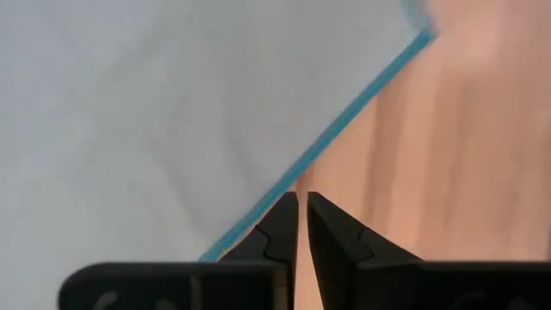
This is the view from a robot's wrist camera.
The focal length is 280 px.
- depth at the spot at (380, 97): 17.4 centimetres.
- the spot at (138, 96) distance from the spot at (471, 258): 24.6 centimetres.
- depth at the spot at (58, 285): 13.8 centimetres.
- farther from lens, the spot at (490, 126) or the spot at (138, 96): The spot at (490, 126).
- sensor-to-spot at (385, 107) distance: 17.5 centimetres.
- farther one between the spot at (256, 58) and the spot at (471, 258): The spot at (471, 258).
